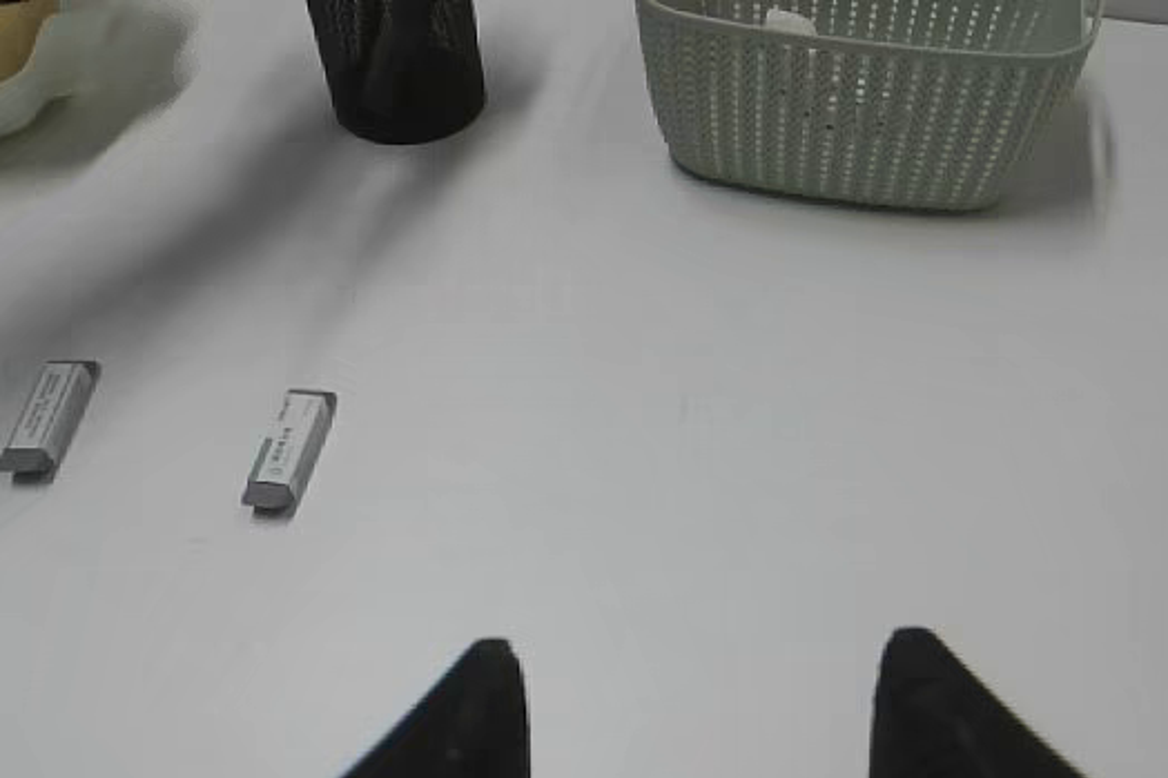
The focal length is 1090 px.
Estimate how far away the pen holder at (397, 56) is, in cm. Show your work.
Physical span ≈ 7.2 cm
Edge pixels: (326, 72), (482, 72)
Apparent span = 482 - 326 = 156 px
Distance from the camera = focal length * physical span / apparent span = 1090 * 7.2 / 156 = 50.3 cm
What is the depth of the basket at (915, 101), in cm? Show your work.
Physical span ≈ 17.6 cm
Edge pixels: (654, 105), (1055, 105)
Apparent span = 1055 - 654 = 401 px
Distance from the camera = focal length * physical span / apparent span = 1090 * 17.6 / 401 = 47.8 cm
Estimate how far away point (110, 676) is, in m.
0.359
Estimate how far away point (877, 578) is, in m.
0.389
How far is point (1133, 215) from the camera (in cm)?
51.8
